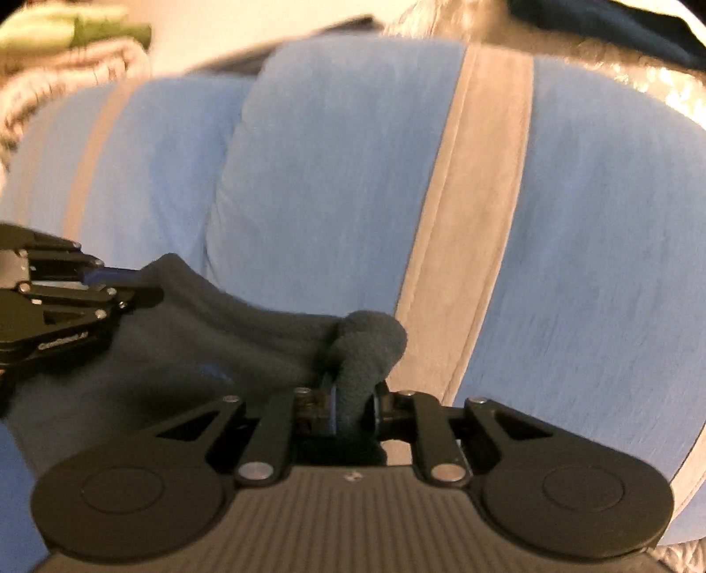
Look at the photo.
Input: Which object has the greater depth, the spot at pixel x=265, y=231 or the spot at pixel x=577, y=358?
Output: the spot at pixel x=265, y=231
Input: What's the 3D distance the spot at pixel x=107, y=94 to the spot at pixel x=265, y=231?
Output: roughly 0.262 metres
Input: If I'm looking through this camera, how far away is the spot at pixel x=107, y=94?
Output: roughly 0.209 metres
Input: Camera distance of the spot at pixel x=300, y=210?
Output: roughly 0.161 metres
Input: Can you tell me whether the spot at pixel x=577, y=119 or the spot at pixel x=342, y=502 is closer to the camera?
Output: the spot at pixel x=342, y=502
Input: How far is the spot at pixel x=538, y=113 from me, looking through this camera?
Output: roughly 0.119 metres
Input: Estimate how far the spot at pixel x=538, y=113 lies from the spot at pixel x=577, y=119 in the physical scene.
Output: roughly 0.021 metres
